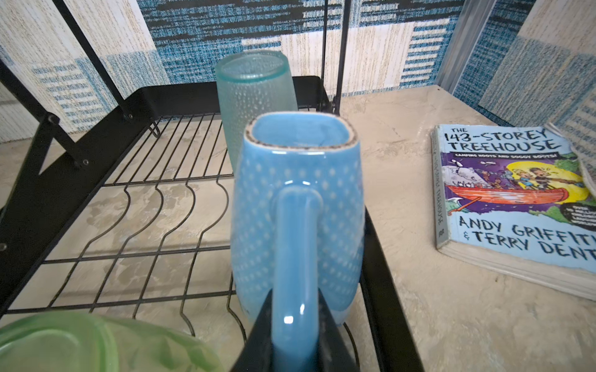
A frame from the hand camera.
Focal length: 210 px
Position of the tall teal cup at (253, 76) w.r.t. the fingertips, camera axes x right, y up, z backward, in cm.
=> (-3.0, 12.3, -5.5)
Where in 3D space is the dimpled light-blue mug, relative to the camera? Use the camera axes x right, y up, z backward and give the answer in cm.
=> (-0.3, 0.8, -8.7)
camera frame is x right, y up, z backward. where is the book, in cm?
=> (22.1, -1.7, -20.8)
